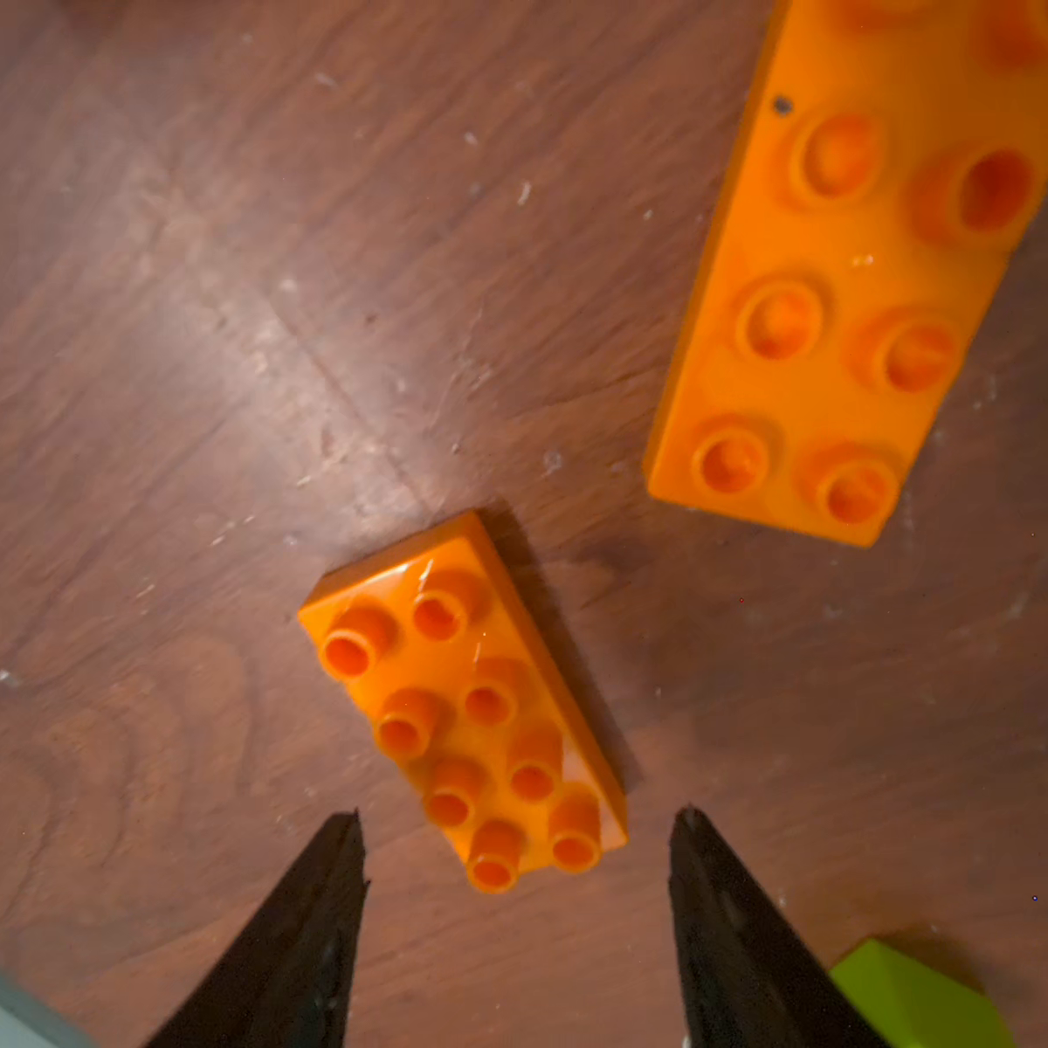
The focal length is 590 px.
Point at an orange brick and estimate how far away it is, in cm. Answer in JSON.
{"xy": [461, 699], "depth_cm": 9.1}
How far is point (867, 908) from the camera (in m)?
0.12
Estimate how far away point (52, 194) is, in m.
0.08
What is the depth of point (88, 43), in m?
0.07
